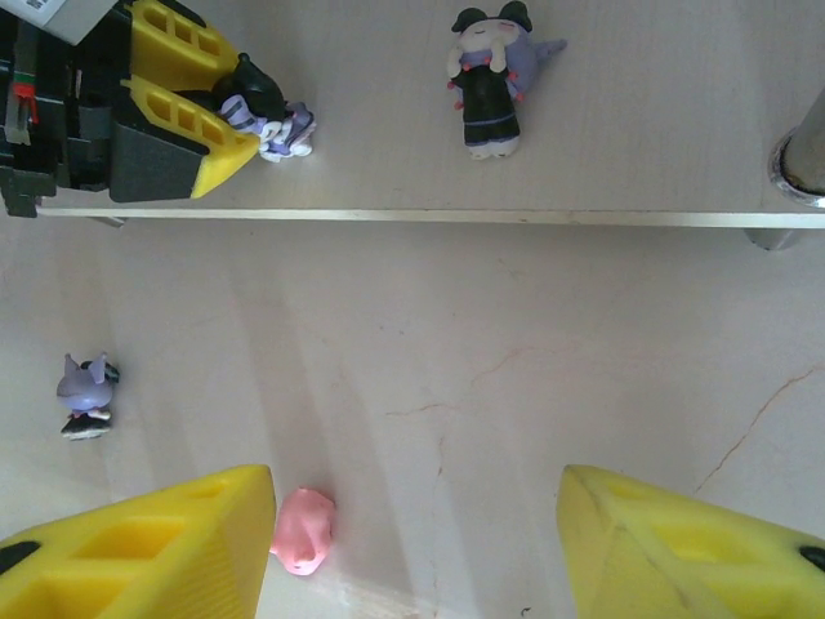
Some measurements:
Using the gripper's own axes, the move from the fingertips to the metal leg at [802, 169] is 0.126 metres to the right, 0.039 metres up and 0.100 metres forward.
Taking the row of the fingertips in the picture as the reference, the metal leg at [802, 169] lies above it.
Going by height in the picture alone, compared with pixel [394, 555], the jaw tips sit higher.
